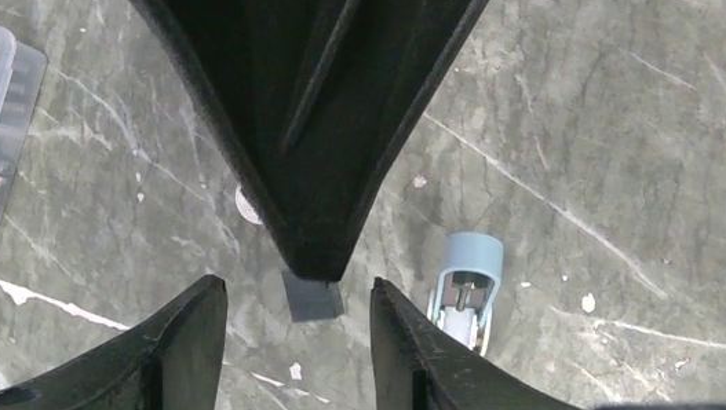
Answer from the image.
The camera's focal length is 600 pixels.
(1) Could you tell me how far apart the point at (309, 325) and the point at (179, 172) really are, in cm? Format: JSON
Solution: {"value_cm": 10.4}
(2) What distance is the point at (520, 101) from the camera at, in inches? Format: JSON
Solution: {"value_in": 11.2}
